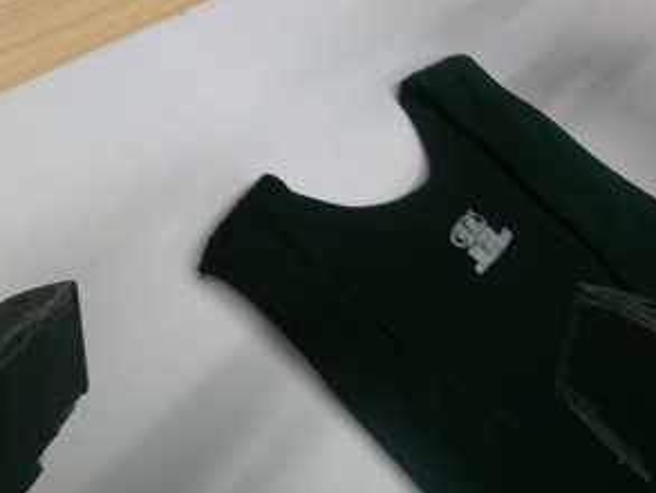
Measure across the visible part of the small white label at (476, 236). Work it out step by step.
Actual span ≈ 2.4 cm
Edge pixels: (458, 220), (498, 256)
Apparent span = √((498 - 458)² + (256 - 220)²) = 54 px
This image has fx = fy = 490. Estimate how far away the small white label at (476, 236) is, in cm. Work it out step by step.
Distance = focal length · actual span / apparent span = 490 · 2.4 / 54 = 21.8 cm
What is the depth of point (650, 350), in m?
0.07
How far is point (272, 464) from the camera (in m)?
0.17
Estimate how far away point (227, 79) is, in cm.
24.7
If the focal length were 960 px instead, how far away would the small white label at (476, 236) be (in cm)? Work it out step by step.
Distance = focal length · actual span / apparent span = 960 · 2.4 / 54 = 42.7 cm
